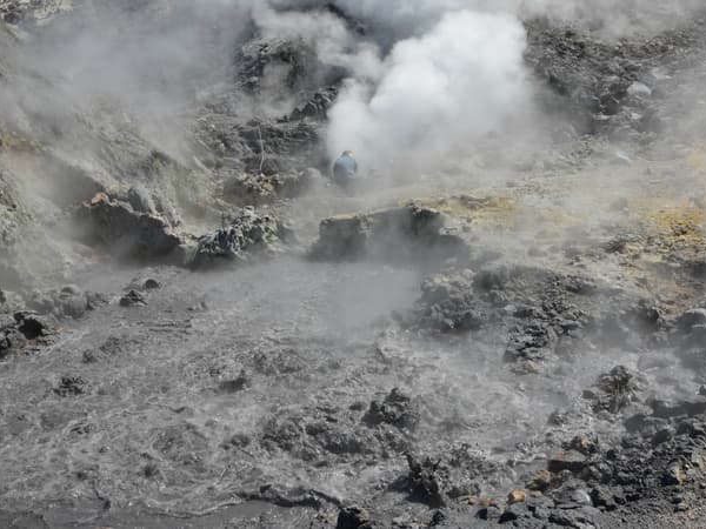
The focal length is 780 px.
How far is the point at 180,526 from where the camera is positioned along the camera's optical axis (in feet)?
19.2

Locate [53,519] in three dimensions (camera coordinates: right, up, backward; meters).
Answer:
(-2.29, -1.95, -5.95)

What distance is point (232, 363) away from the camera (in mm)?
7961

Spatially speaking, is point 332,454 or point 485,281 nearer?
point 332,454

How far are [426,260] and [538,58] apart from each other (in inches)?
254

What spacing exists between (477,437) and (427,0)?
33.4 ft

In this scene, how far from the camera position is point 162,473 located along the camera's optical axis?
637cm

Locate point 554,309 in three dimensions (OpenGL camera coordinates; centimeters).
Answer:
(216, -48, -828)

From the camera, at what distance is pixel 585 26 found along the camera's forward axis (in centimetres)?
1568

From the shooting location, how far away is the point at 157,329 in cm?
880

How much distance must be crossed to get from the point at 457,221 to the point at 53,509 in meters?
5.98

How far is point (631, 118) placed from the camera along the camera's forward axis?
13.1m

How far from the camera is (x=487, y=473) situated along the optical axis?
6102mm

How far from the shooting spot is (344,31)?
1510 cm

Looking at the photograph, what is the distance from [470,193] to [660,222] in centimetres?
269

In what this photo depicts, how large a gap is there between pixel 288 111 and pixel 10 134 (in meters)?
4.98

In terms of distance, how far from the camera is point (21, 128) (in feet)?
36.5

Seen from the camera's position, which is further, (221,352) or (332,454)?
(221,352)

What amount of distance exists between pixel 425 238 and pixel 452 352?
2.39m

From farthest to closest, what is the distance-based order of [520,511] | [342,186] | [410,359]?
[342,186] → [410,359] → [520,511]

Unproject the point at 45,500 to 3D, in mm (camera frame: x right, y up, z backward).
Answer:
(-2431, -1864, -6140)

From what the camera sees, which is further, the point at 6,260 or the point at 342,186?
the point at 342,186

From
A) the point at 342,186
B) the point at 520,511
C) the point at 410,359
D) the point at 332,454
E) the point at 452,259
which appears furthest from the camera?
the point at 342,186
